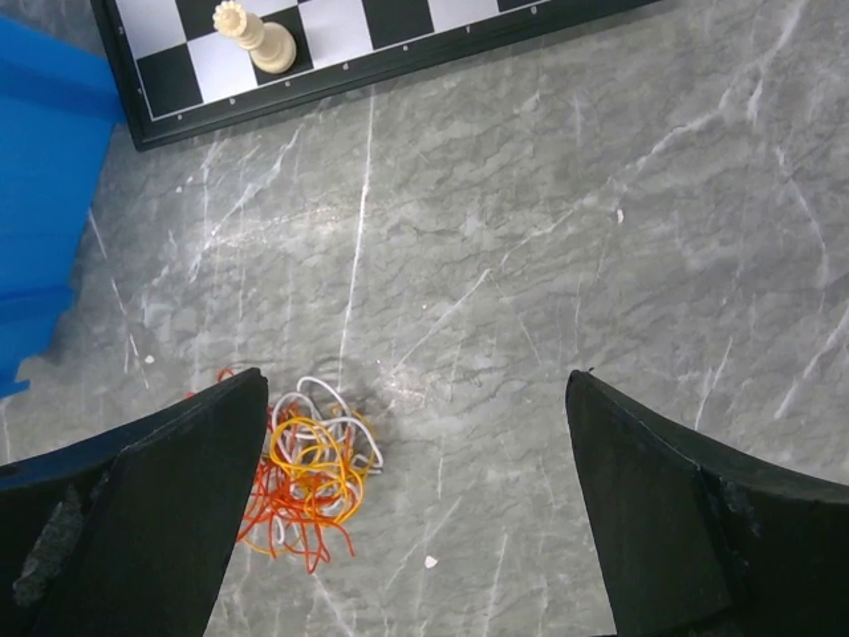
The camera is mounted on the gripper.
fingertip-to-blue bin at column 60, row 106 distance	0.282 metres
